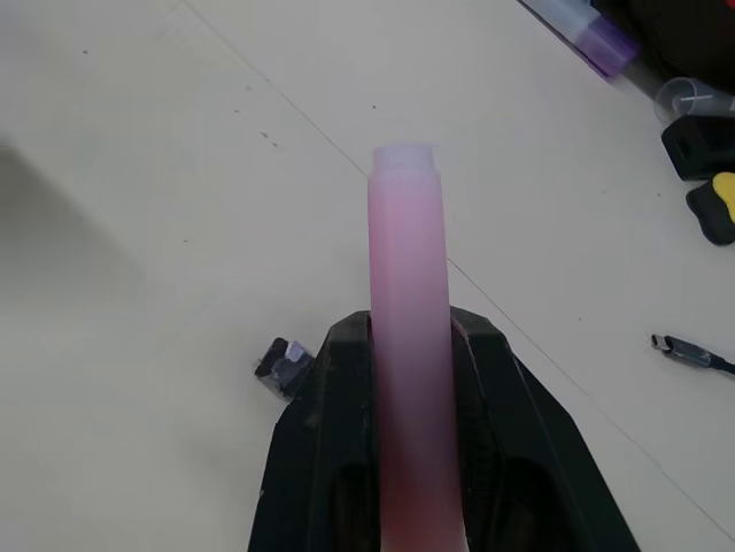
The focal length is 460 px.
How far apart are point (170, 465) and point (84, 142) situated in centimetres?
13.4

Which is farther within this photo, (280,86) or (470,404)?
(280,86)

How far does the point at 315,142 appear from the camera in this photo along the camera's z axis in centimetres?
22.1

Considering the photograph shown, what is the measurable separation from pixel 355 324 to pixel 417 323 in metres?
0.012

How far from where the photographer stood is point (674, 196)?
28.2 cm

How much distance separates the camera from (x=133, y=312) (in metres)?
0.165

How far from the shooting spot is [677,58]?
0.972 feet

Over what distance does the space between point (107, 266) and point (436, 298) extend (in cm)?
13.9

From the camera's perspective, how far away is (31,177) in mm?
173

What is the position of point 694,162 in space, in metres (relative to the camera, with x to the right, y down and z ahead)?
(0.209, -0.072, 0.283)

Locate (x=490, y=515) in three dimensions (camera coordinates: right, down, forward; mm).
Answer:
(18, 33, 62)

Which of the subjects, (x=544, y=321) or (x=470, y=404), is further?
(x=544, y=321)

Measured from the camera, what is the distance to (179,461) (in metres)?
0.150

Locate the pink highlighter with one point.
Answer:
[405, 334]

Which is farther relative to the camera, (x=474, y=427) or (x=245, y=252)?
(x=245, y=252)

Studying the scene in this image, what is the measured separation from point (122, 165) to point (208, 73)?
66 mm

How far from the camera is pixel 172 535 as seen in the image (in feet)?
0.463

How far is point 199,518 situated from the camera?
145 mm
